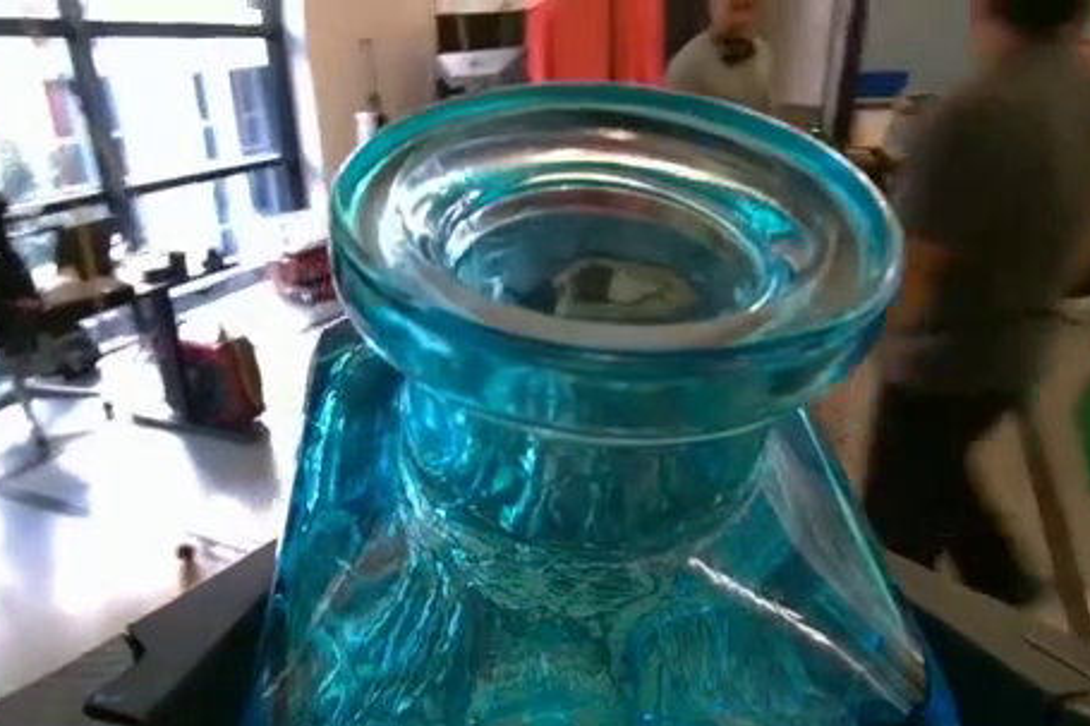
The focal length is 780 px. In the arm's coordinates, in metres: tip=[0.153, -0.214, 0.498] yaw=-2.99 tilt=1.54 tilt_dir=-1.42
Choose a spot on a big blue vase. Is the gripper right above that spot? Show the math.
Big blue vase: at (597, 576)
Spot straight below the gripper: (556, 563)
Offset right in the image ≈ 0.001 m
Offset up in the image ≈ -0.033 m
Image right, in the arm's axes = (cos(yaw), sin(yaw)) = (cos(-2.99), sin(-2.99)) = (-0.989, -0.151)
Image up, in the arm's axes = (-sin(yaw), cos(yaw)) = (0.151, -0.989)
Move = offset right * image right + offset up * image up = 0.001 * (-0.989, -0.151) + (-0.033) * (0.151, -0.989) = (-0.006, 0.032) m
New position = tip + move = (0.153, -0.214) + (-0.006, 0.032) = (0.147, -0.182) m
Distance to move = sqrt((-0.006)^2 + 0.032^2) = 0.033 m
Lined up (within 0.02 m)? 0.033 >= 0.02, so no
